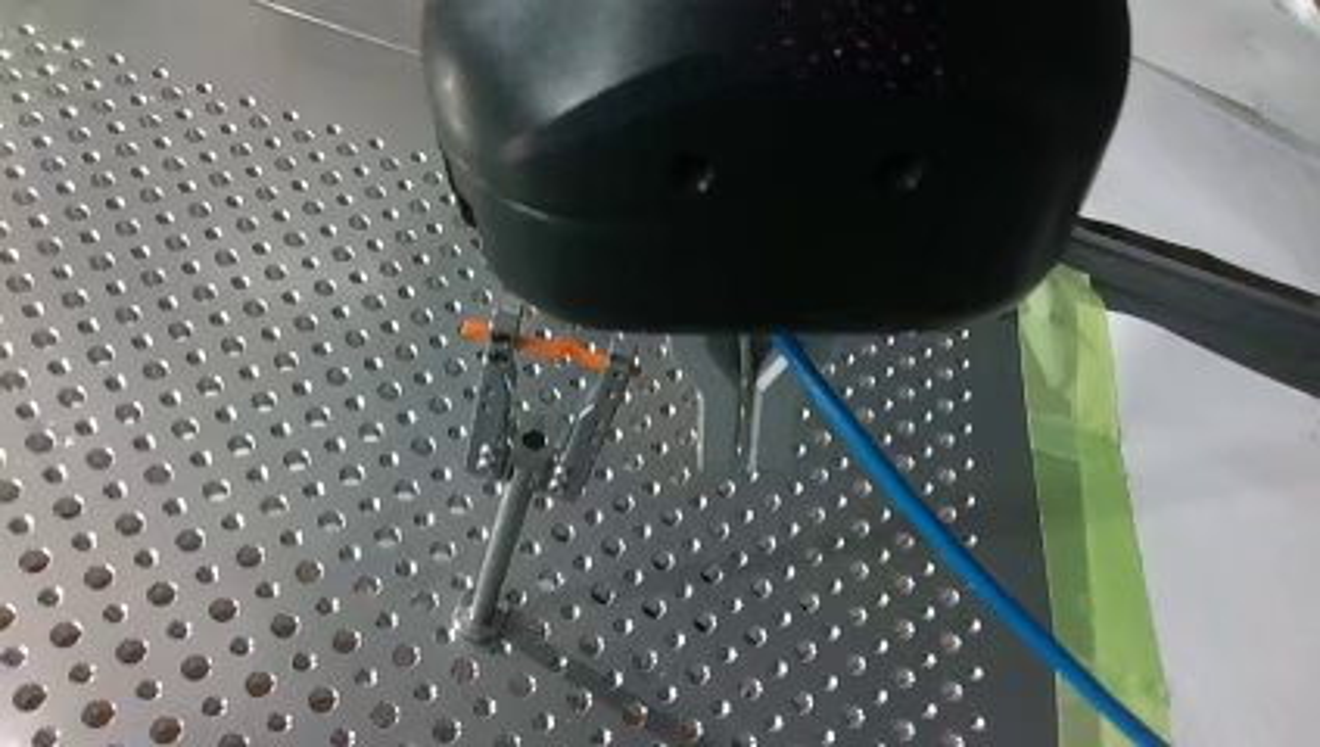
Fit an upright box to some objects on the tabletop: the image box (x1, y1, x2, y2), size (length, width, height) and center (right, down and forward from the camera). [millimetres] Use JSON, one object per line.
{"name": "metal clamp stand", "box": [458, 308, 632, 638], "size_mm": [31, 12, 159], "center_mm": [-42, 42, 267]}

